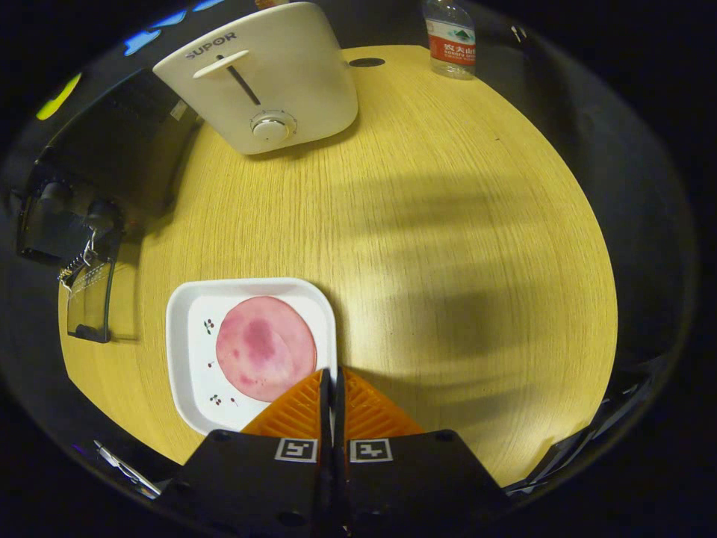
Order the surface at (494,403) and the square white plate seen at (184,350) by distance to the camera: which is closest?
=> the surface at (494,403)
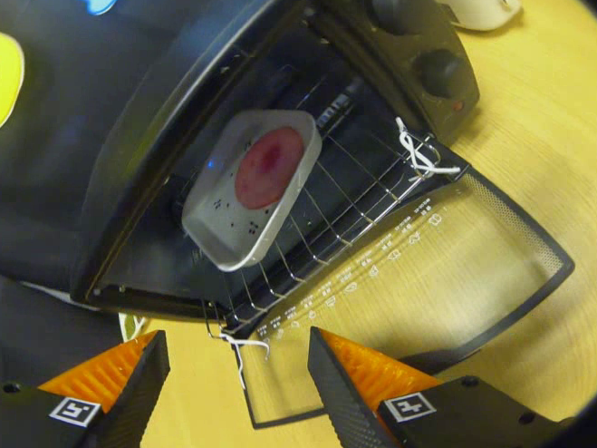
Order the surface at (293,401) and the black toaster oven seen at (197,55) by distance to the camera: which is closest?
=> the black toaster oven seen at (197,55)
